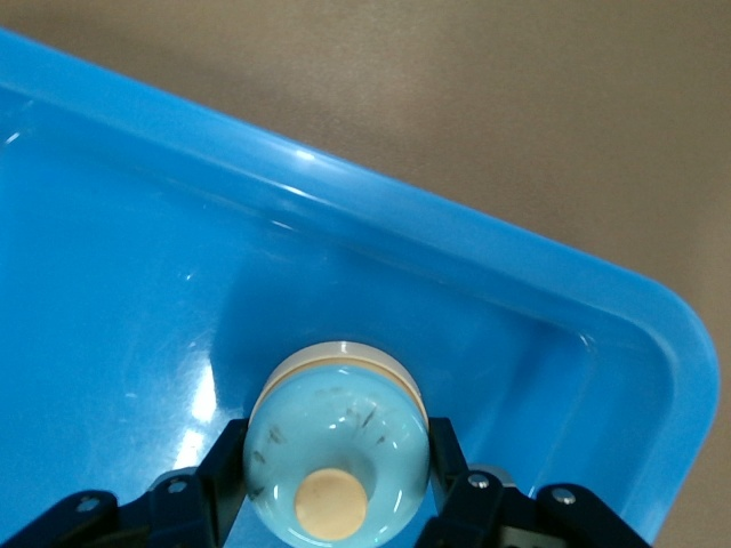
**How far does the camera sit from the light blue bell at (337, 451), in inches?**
4.6 in

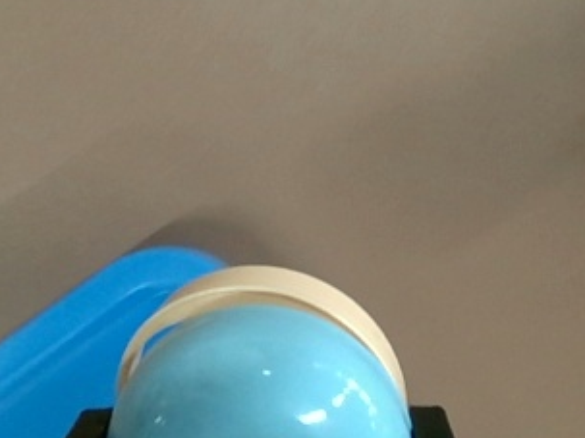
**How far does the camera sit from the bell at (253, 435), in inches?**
4.9 in

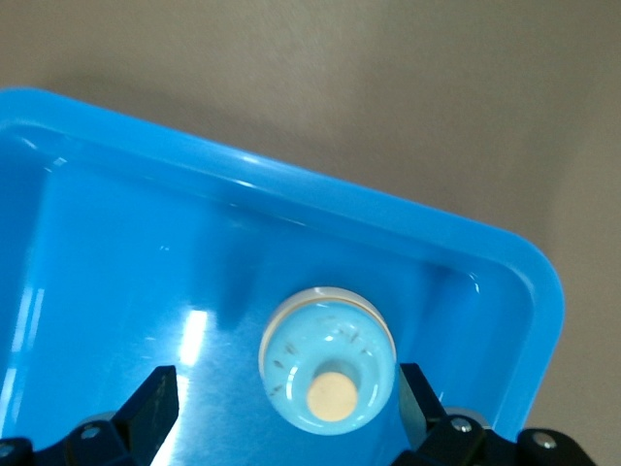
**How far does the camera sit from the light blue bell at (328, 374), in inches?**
5.8 in

